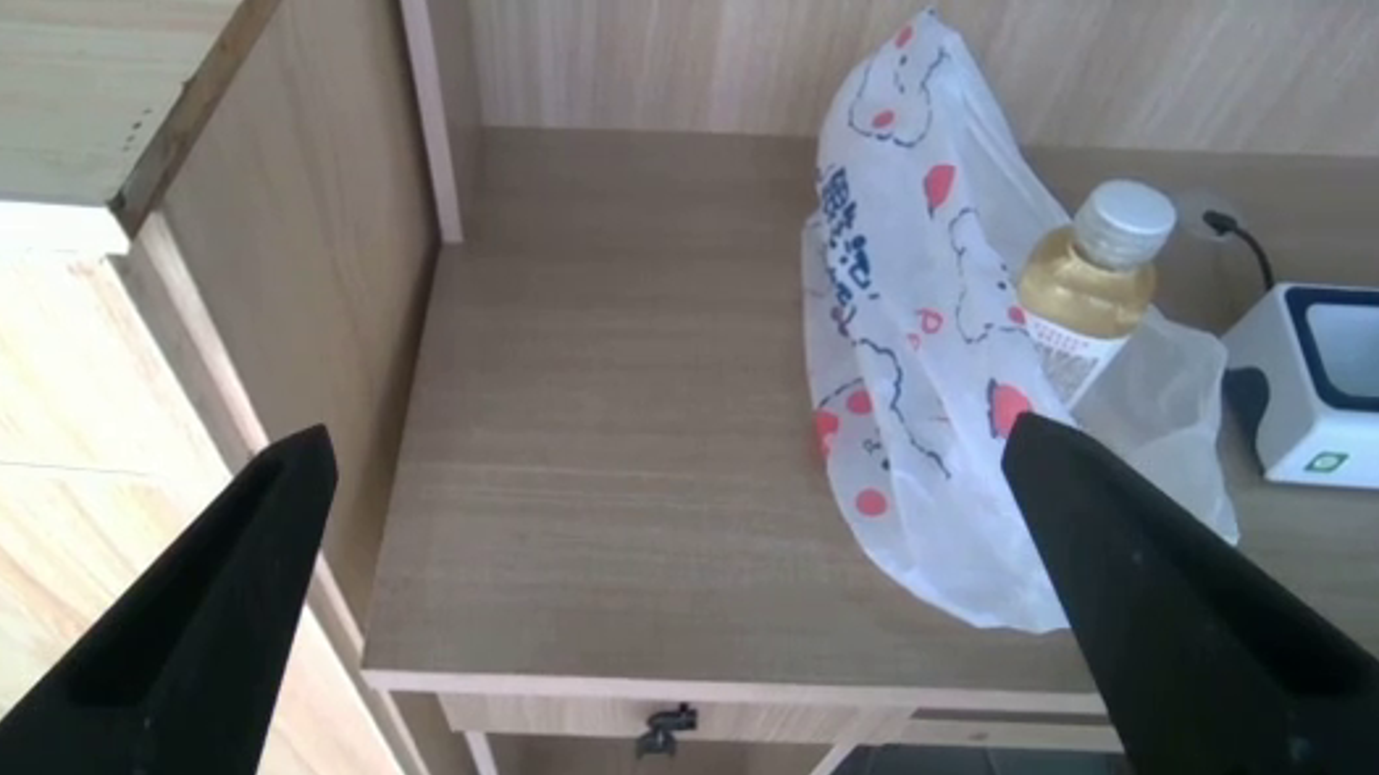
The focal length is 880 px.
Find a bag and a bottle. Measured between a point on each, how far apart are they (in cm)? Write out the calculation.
Bag: pixel (939, 208), depth: about 46.5 cm
Bottle: pixel (1091, 277), depth: about 42.4 cm
Offset in the image plane: about 7.3 cm
Depth offset = 46.5 - 42.4 = 4.1 cm
Distance = sqrt(offset in the image plane^2 + depth offset^2) = sqrt(7.3^2 + 4.1^2) = 8.4 cm
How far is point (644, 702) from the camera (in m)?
0.503
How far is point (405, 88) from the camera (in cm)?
54.8
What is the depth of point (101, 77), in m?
0.309
